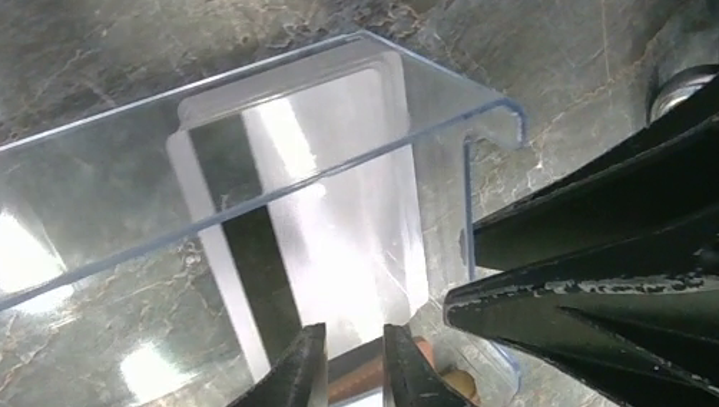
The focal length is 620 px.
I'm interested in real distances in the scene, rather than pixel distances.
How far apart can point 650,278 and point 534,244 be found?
5.1 cm

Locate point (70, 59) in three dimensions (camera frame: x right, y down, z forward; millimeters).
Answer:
(-65, -32, 142)

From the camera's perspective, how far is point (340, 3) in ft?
0.54

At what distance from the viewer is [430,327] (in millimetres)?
238

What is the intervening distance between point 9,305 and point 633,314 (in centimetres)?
15.3

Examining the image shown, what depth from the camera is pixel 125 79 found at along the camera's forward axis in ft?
0.49

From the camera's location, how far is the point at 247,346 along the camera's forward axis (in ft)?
0.66

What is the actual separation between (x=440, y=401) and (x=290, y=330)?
119mm

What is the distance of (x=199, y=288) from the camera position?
0.18 metres

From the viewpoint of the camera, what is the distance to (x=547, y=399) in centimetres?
30.5

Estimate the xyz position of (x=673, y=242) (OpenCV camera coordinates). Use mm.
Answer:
(62, 8, 121)

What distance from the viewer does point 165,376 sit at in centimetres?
19.3

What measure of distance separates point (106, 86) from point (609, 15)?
15.6cm

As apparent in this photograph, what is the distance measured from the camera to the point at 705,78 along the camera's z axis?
8.47 inches

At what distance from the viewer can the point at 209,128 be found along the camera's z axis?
16.3 centimetres

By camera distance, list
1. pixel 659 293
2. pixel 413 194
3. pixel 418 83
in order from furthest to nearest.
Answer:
pixel 413 194
pixel 418 83
pixel 659 293

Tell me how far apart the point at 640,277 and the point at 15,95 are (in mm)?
140

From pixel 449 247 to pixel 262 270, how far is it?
0.226 feet

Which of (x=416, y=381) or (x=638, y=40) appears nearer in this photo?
(x=416, y=381)

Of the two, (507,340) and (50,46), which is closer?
(50,46)

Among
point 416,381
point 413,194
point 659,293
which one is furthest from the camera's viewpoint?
point 413,194

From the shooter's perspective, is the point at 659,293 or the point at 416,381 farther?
the point at 659,293

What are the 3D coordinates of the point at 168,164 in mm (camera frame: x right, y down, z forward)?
(-50, -10, 163)
